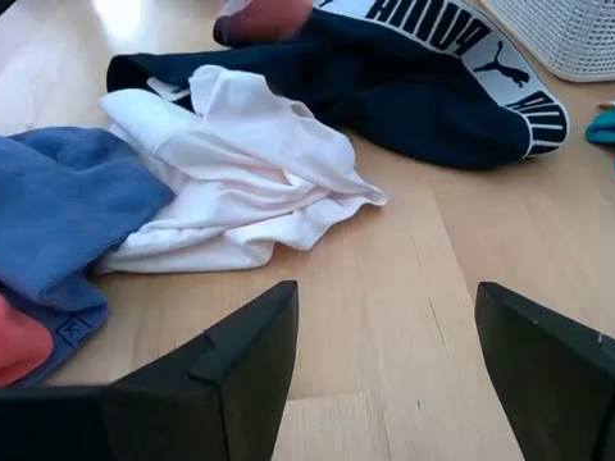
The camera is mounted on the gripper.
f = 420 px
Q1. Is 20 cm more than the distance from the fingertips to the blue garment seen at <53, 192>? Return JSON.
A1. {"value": true}

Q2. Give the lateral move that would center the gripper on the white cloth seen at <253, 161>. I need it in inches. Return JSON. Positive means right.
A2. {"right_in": -2.3}

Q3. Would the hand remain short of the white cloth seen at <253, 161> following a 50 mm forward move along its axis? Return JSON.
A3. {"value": true}

